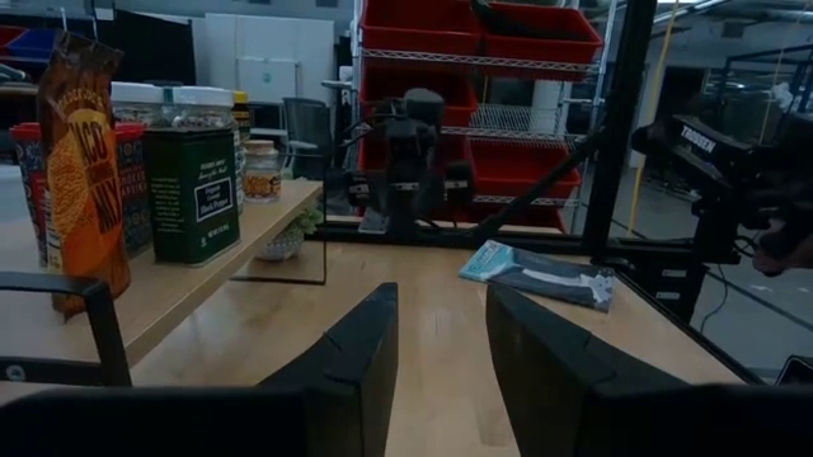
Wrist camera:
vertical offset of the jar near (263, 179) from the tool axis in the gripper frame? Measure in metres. 0.034 metres down.
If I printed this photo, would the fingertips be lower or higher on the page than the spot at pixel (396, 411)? Higher.
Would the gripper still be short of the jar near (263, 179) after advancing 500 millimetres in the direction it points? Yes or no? No.
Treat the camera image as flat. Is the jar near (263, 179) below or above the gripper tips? Above.
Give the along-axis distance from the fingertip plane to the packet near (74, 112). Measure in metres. 0.089 metres.
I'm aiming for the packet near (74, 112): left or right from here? Left.
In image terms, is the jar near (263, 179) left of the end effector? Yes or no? Yes.
